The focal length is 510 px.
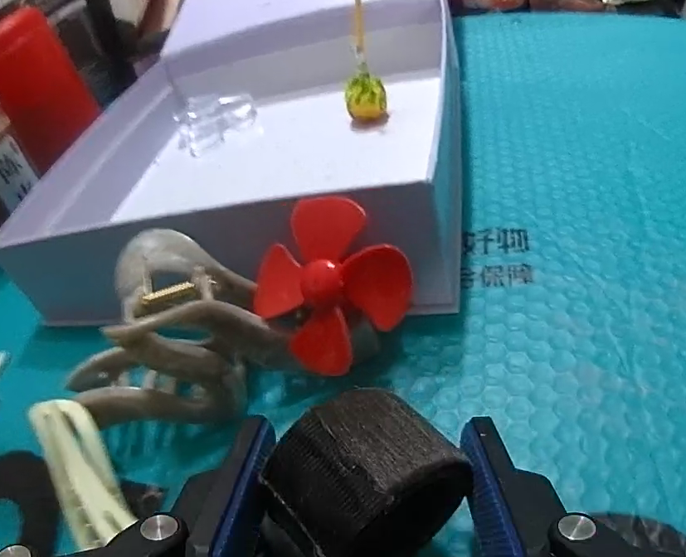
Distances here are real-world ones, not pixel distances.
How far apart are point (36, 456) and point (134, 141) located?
22.5cm

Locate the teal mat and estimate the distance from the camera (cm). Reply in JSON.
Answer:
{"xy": [670, 226], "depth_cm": 18.3}

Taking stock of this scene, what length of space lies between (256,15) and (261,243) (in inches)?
9.84

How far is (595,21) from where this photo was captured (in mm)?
330

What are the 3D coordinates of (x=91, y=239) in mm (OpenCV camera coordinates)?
(-104, -16, 193)

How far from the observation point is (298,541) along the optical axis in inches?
3.67

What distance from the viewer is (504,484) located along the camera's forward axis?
0.086m

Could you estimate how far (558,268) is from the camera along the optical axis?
0.609 ft

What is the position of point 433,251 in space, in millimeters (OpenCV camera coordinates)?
(30, -9, 167)

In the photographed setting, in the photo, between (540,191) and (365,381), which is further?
(540,191)

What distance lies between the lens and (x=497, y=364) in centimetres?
16.4

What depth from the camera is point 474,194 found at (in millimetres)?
231

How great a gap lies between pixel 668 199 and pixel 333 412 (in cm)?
18.7

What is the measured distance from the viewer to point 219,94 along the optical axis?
37.5 cm

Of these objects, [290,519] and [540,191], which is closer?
[290,519]

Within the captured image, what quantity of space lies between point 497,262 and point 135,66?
452 mm

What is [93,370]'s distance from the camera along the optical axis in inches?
7.11

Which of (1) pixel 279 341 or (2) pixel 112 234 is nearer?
(1) pixel 279 341
